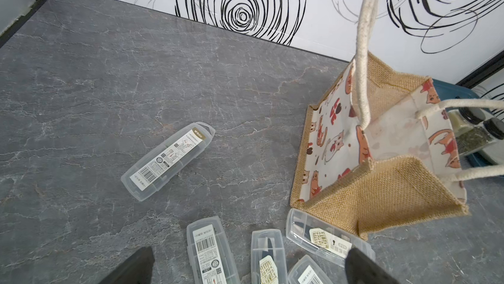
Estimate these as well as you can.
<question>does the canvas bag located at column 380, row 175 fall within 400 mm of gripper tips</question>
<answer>yes</answer>
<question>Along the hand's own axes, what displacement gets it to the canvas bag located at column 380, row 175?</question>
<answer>right 163 mm; down 60 mm; forward 141 mm</answer>
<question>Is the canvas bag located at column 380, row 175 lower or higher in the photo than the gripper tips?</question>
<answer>higher</answer>
